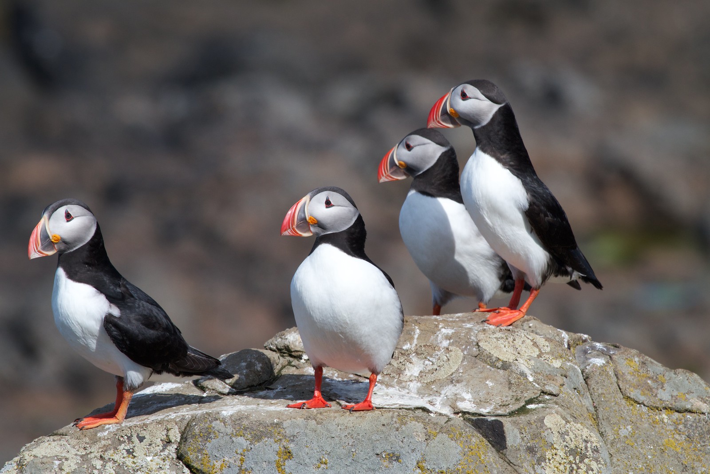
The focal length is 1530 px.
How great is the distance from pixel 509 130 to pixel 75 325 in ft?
13.3

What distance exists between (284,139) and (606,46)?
1135cm

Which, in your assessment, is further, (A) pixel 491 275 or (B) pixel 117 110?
(B) pixel 117 110

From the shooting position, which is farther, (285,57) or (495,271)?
(285,57)

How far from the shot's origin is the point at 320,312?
8703 mm

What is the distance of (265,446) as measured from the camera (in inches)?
328

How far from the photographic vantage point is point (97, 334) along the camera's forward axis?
8.95 meters

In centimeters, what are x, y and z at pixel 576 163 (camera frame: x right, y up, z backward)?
(466, 155, -3222)

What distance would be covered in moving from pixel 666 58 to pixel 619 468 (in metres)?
30.7

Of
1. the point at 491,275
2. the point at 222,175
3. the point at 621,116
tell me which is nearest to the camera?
the point at 491,275

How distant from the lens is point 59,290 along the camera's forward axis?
910 centimetres

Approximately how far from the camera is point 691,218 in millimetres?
30953

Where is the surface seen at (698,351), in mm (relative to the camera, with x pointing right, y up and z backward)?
(5423, -1807, -24141)

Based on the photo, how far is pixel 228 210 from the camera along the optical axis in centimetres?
2933

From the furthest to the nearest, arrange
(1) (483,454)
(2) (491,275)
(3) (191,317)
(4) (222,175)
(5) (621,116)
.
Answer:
(5) (621,116) → (4) (222,175) → (3) (191,317) → (2) (491,275) → (1) (483,454)

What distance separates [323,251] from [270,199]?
2016 centimetres

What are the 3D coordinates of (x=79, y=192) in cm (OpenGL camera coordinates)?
(-531, 86, -2952)

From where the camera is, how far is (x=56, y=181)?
30.0 m

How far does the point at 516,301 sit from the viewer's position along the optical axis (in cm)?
1230

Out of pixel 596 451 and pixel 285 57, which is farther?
pixel 285 57

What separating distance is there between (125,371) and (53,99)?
25.8 meters

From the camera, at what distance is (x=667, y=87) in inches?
1486

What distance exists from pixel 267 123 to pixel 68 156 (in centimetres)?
419
